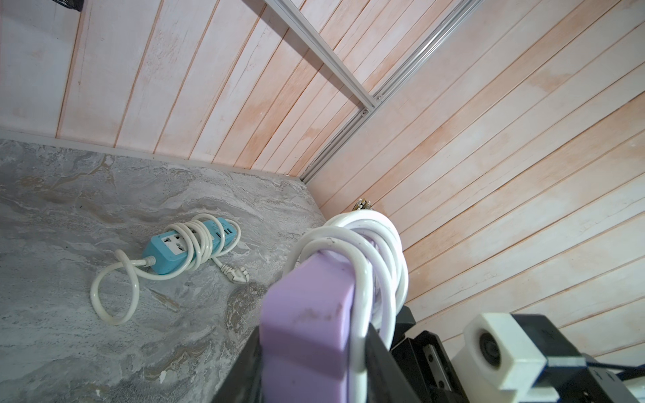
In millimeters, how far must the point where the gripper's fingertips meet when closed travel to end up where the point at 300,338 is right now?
22

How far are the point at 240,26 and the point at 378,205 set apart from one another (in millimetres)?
627

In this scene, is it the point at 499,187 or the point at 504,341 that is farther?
the point at 499,187

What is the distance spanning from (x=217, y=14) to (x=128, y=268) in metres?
0.39

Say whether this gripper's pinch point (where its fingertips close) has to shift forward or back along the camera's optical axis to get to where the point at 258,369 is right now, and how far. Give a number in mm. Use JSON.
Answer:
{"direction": "back", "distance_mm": 20}

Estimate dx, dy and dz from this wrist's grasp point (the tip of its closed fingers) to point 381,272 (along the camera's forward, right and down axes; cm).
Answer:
(0.9, 3.0, -2.2)

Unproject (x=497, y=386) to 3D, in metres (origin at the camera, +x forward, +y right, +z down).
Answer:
(0.134, 0.108, 0.101)

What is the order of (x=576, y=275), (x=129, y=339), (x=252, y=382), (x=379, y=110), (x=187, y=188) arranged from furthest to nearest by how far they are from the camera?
(x=379, y=110) > (x=576, y=275) > (x=187, y=188) > (x=129, y=339) > (x=252, y=382)

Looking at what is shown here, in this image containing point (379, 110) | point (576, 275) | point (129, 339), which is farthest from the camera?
point (379, 110)

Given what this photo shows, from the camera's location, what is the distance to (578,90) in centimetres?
55.6

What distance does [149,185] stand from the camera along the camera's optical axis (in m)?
0.43

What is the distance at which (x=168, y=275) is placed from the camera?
1.050 ft

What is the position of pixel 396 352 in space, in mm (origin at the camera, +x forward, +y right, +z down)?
(77, 27, 47)

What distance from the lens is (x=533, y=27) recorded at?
59.2 centimetres

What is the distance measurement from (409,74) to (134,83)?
0.74m

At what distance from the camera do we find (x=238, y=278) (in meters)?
0.42

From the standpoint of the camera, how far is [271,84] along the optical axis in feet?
1.76

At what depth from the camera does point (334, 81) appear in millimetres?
641

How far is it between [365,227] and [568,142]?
75.6 centimetres

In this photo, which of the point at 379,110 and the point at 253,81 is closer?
the point at 253,81

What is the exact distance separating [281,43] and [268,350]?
543mm

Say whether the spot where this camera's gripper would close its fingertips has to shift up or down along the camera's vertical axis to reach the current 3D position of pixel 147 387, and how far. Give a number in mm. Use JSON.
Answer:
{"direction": "down", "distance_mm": 155}

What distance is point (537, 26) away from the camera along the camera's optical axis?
58.9 centimetres

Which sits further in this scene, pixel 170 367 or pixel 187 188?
pixel 187 188

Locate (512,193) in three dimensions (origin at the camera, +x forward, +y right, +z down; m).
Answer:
(0.628, 0.545, -0.034)

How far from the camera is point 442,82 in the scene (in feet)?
2.30

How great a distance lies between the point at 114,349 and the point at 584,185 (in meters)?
0.97
